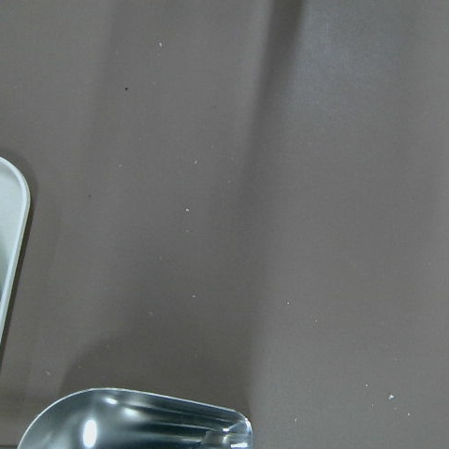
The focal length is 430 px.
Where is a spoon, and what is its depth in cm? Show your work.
Location: (96, 418)
Edges: (35, 418), (246, 418)
Apparent size = 246 − 35 = 211 px
Physical size ≈ 13.6 cm
Depth = focal length × physical size ÷ apparent size = 430 × 13.6 ÷ 211 = 27.7 cm
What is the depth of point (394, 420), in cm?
31.4
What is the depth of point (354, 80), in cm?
33.2
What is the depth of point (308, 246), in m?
0.323
